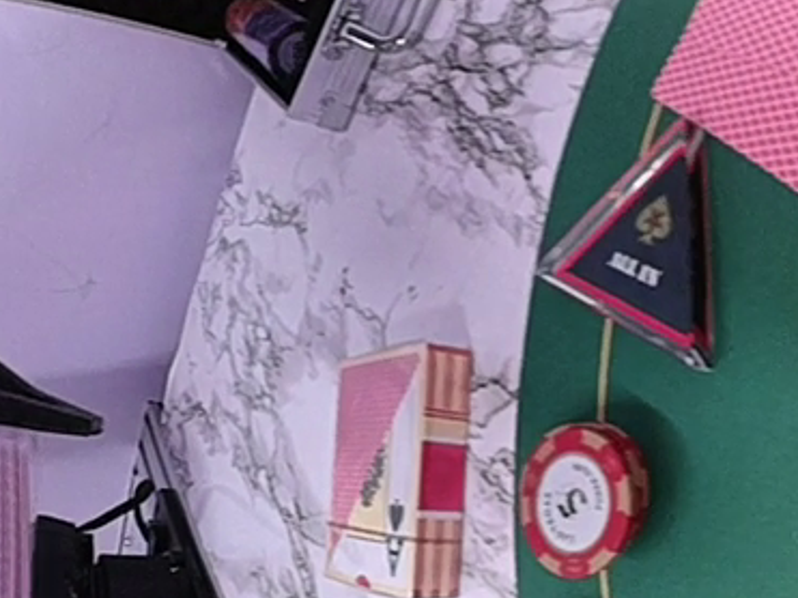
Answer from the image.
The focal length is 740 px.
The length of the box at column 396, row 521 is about 4 in.
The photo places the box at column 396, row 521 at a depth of 10 in.
